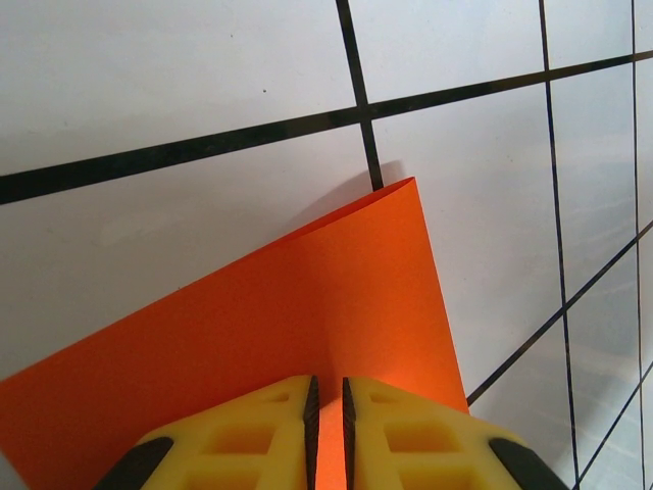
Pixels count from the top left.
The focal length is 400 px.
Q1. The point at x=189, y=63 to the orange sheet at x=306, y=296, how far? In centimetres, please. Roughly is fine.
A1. 5 cm.

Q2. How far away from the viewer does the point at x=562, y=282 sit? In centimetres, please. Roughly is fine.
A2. 18 cm.

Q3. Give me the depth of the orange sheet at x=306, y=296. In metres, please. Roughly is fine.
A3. 0.09 m.

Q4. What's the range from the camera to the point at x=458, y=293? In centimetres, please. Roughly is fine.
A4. 13 cm.

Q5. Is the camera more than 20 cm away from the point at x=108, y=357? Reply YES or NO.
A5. NO.

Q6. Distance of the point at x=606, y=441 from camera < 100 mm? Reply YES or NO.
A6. NO.

